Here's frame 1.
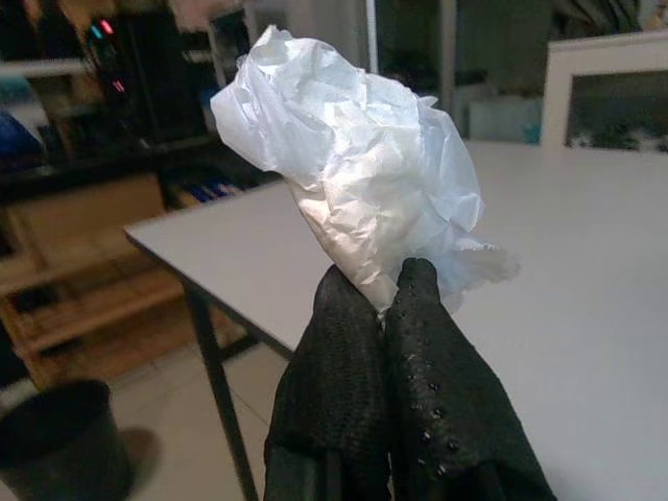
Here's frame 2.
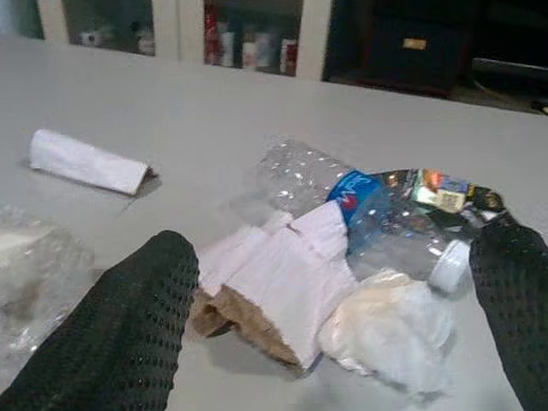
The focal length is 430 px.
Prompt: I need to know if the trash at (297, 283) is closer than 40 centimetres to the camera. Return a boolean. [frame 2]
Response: true

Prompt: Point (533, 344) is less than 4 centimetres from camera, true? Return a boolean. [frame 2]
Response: false

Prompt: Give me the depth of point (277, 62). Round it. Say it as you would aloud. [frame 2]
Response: one hundred sixteen centimetres

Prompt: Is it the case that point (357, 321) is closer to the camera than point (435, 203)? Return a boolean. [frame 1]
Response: true

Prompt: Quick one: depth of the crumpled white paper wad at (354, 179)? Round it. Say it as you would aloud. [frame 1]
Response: nine centimetres

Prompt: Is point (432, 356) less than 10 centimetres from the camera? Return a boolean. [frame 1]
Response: true

